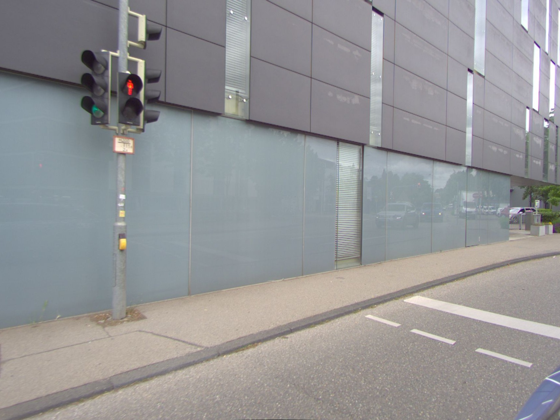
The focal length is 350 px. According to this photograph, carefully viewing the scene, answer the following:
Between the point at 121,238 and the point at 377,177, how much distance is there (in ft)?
20.2

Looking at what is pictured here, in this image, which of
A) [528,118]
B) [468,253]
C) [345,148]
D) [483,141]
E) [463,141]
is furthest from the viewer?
[528,118]

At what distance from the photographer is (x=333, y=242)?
7.73 meters

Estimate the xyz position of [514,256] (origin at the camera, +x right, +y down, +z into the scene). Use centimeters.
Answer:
(635, 122, 947)

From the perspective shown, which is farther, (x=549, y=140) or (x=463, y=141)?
(x=549, y=140)

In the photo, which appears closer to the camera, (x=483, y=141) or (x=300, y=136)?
(x=300, y=136)

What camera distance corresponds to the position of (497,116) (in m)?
13.5

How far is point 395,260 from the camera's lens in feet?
28.8

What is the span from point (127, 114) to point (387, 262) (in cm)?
668

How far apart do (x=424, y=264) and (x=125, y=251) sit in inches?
266

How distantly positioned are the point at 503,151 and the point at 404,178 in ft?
23.8

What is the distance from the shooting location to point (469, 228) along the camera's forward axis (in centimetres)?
1233

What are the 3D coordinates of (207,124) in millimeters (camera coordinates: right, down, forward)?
(-1188, -1347, 5633)

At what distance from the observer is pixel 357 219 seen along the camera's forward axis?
8.40 metres

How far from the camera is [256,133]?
6282 millimetres

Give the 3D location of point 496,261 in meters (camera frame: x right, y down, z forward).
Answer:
(5.44, 1.24, 8.76)

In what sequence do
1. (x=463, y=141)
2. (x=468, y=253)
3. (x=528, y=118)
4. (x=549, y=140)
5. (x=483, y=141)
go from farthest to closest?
(x=549, y=140)
(x=528, y=118)
(x=483, y=141)
(x=463, y=141)
(x=468, y=253)

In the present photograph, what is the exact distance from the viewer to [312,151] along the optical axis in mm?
7175

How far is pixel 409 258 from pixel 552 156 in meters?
15.1

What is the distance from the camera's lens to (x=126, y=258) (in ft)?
16.0

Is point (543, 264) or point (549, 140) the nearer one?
point (543, 264)

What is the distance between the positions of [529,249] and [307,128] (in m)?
9.01

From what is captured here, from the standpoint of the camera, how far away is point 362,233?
8.52 m
